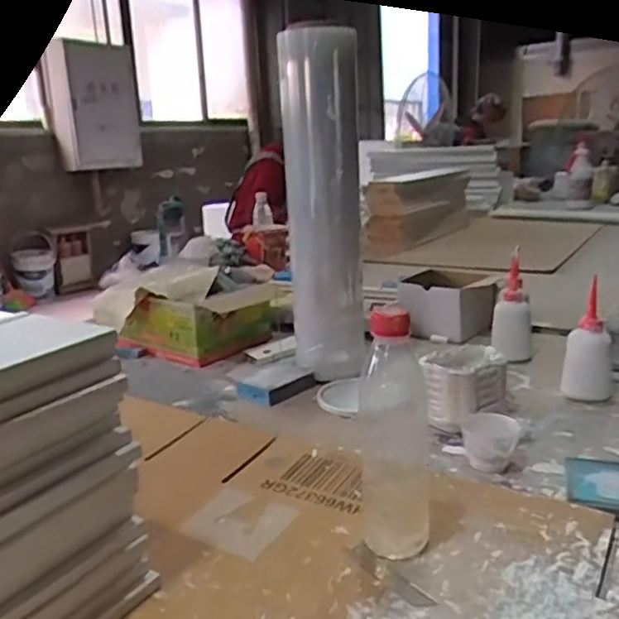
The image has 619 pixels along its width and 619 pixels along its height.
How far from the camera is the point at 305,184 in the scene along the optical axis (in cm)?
92.7

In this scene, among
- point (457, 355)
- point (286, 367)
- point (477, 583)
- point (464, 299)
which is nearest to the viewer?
point (477, 583)

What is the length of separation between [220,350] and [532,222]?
1747mm

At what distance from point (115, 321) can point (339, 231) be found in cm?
44.3

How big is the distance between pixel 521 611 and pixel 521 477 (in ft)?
0.723

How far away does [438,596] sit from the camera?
0.531 meters

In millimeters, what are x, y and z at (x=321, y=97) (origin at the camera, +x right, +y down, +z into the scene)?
(16, -286, 874)

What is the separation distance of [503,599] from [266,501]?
255mm

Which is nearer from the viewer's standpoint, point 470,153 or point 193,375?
point 193,375

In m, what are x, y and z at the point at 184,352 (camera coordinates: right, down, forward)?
(-0.208, 0.073, 1.087)

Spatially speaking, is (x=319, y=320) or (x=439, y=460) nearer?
(x=439, y=460)

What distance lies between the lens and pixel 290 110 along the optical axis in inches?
35.64

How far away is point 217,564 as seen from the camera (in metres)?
0.578

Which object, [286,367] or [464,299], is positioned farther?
[464,299]

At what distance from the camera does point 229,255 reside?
1.731m

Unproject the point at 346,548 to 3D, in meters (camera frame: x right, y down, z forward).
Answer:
(0.033, 0.216, 0.589)

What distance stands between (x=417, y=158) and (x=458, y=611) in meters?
2.089

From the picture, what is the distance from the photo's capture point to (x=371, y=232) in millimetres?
1979

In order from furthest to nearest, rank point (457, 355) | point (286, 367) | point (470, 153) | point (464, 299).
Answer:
point (470, 153)
point (464, 299)
point (286, 367)
point (457, 355)

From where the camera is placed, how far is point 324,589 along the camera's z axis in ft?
1.778

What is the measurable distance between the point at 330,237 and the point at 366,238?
1105 millimetres

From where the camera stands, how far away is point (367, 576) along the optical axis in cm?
55.7

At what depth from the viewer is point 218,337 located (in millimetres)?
1137
